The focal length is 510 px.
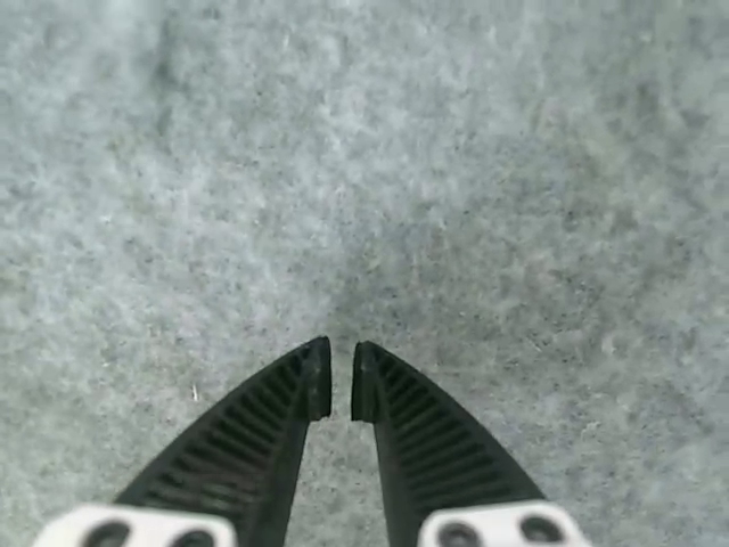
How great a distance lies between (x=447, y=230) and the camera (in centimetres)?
12.7

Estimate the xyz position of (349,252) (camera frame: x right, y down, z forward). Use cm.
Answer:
(-0.7, -0.5, 12.7)

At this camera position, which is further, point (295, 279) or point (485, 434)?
point (295, 279)

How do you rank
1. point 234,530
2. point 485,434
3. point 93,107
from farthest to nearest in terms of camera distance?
1. point 93,107
2. point 485,434
3. point 234,530

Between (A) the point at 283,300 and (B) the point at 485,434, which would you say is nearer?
(B) the point at 485,434

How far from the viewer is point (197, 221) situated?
0.405 ft

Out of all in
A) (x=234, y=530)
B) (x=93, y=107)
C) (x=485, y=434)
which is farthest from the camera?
(x=93, y=107)

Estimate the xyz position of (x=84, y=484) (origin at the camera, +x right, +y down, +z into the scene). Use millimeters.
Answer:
(-79, 57, 139)

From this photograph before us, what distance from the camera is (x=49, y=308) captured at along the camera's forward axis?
0.127 m

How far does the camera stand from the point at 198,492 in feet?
0.263

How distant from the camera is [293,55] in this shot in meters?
0.115

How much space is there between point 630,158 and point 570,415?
0.069 metres

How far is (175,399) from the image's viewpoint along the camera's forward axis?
13.4 cm

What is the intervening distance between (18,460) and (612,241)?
165 millimetres

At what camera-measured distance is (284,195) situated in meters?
0.123

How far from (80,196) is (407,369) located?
86mm

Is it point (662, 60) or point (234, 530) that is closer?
point (234, 530)

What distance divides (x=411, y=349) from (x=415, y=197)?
0.129ft

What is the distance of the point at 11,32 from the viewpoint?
111 millimetres

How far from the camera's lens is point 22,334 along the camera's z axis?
12.8 centimetres

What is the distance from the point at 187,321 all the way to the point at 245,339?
15mm

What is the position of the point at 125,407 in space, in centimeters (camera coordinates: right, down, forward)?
(-6.5, 3.5, 13.4)

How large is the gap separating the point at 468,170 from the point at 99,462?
123 mm
